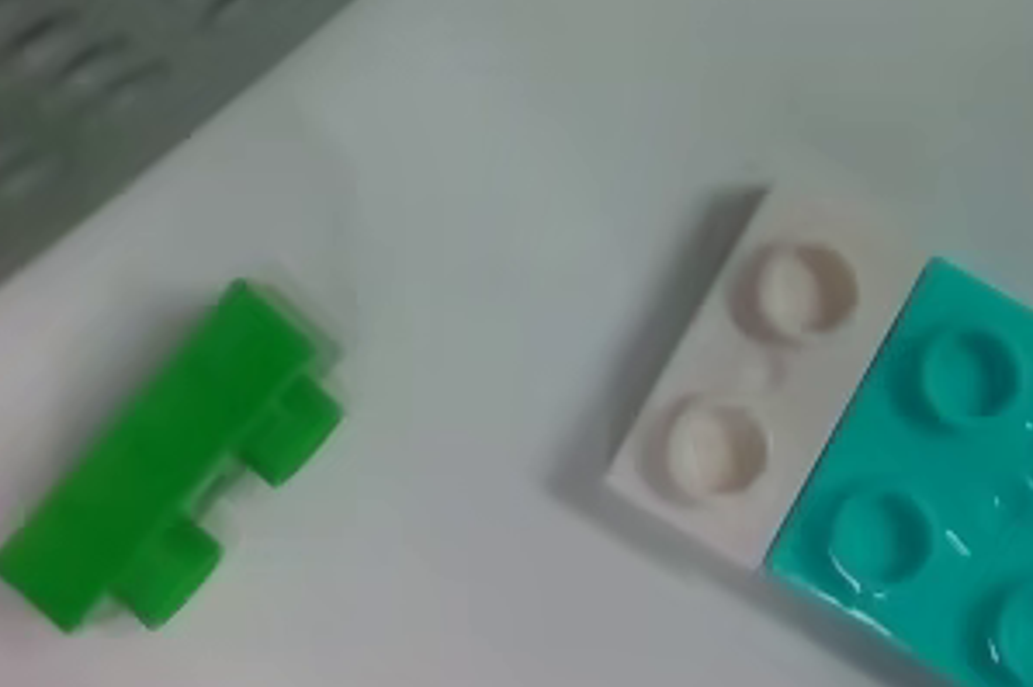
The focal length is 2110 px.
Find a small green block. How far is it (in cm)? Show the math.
Position in the image: (164, 456)
Opposite edges: (53, 620), (306, 325)
Size in the image = √((306 - 53)² + (620 - 325)²) = 389 px
Real size ≈ 3.2 cm
Distance = focal length · real size / size in the image = 2110 · 3.2 / 389 = 17.4 cm
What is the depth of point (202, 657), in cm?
18.8
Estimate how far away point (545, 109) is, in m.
0.20
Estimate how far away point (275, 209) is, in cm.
19.5
